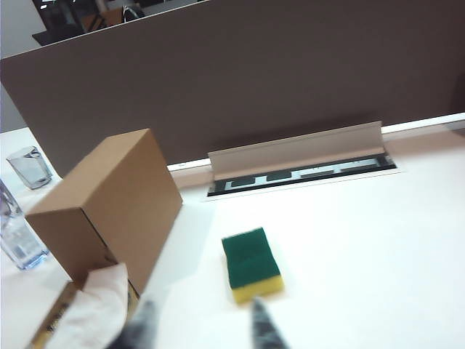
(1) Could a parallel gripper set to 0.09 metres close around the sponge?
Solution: Yes
